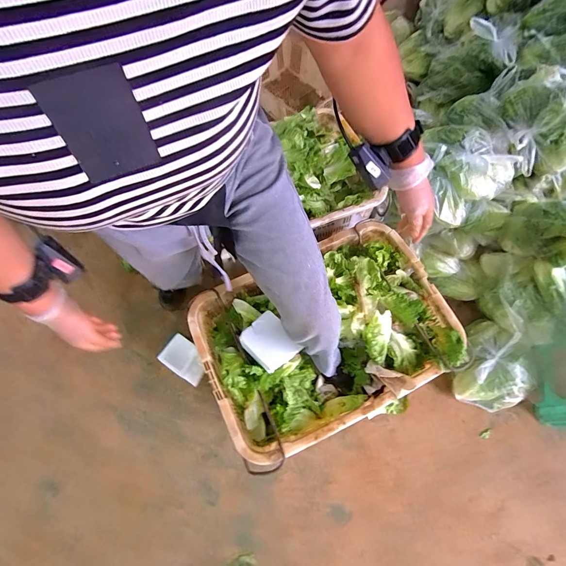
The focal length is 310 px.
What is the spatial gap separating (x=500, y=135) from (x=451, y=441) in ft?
3.387

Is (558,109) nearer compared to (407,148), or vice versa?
(407,148)

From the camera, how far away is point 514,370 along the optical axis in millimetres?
990

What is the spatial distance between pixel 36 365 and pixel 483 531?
5.328ft

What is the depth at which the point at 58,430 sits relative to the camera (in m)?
1.105

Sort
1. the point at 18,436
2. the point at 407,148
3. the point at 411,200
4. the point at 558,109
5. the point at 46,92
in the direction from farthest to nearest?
1. the point at 18,436
2. the point at 558,109
3. the point at 411,200
4. the point at 407,148
5. the point at 46,92

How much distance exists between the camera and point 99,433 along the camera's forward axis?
3.556 feet

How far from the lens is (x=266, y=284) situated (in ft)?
1.759

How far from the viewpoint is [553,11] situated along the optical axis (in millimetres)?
1158

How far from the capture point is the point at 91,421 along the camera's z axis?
110.3 cm

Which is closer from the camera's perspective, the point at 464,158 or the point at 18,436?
the point at 464,158

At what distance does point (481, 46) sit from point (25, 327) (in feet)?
7.149

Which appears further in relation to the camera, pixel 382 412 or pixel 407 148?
pixel 382 412

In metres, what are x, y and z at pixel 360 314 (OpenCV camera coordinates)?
(0.213, 0.086, 0.860)

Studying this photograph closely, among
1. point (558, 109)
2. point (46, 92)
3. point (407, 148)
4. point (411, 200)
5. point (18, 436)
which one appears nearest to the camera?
point (46, 92)

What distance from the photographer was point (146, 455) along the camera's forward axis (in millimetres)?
1050

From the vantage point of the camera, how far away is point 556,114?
3.048 ft

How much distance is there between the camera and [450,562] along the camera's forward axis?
2.966 feet

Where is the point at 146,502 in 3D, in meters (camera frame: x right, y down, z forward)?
(-0.432, 0.695, 0.991)

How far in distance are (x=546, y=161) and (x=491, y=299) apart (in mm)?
476

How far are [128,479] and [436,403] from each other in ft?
3.483

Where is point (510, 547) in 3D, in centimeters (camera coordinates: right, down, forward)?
(67.1, 77.8, 92.1)

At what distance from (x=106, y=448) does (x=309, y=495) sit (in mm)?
697
